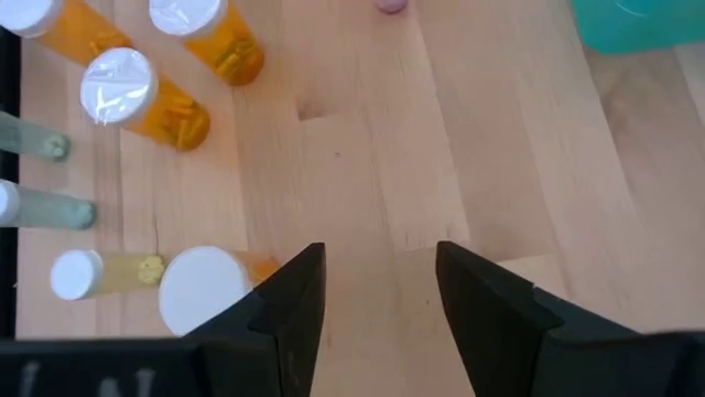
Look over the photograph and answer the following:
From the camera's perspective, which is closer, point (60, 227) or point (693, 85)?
point (693, 85)

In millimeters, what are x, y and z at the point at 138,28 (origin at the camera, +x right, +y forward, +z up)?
(-170, 282, 137)

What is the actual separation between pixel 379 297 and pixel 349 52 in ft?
0.543

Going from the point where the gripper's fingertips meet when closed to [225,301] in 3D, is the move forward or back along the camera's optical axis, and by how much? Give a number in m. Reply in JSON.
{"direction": "forward", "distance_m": 0.056}

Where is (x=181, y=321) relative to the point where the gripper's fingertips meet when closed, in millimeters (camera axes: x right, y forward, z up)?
(-90, 56, -38)

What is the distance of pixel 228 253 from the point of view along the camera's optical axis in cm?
17.0

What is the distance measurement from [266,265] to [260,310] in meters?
0.149

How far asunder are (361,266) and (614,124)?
0.174 metres

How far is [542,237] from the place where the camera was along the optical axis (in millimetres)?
208

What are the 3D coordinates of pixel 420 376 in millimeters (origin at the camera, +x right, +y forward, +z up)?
(40, 208, -103)

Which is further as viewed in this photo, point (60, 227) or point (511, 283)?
point (60, 227)

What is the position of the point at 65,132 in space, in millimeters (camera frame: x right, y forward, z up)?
(-224, 277, 53)

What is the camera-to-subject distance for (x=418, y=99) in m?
0.234

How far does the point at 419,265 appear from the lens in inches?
8.56

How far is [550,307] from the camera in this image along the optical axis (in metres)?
0.066

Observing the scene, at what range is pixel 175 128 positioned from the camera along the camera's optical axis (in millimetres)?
233

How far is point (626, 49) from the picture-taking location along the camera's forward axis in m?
0.212

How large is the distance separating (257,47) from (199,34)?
6.1 centimetres

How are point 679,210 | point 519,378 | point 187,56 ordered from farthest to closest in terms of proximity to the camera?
1. point 187,56
2. point 679,210
3. point 519,378

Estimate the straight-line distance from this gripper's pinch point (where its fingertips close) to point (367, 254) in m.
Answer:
0.116

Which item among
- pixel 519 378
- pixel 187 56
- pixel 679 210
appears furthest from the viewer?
pixel 187 56

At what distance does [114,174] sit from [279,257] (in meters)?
0.145

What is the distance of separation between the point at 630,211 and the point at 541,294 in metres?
0.181

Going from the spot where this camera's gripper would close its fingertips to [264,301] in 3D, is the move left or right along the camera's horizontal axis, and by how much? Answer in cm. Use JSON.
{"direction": "left", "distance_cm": 2.7}

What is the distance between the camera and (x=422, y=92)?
0.769 ft

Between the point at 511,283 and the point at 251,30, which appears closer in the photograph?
the point at 511,283

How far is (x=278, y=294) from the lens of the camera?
7.1 cm
